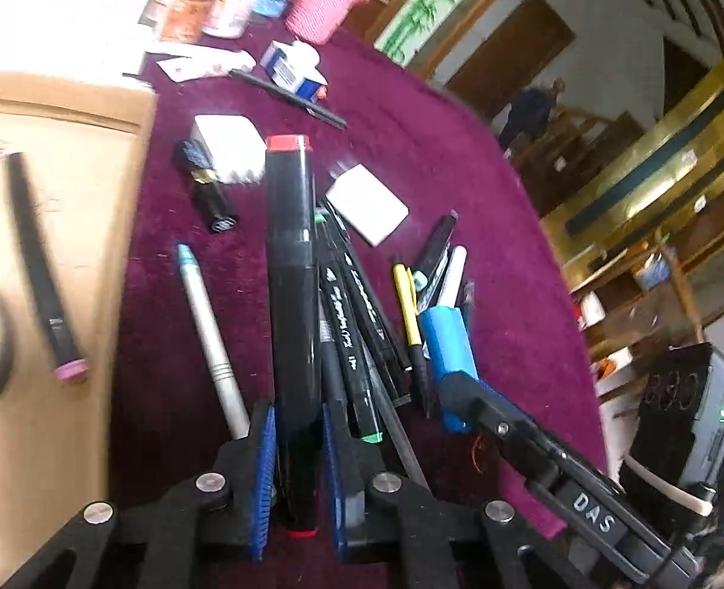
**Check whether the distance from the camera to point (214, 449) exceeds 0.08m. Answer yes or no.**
yes

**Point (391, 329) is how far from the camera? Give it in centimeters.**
24.7cm

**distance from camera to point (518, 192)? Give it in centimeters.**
70.3cm

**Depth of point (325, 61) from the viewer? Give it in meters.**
0.482m

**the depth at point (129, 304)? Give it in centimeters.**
15.6cm

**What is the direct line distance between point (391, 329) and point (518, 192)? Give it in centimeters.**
60.0cm

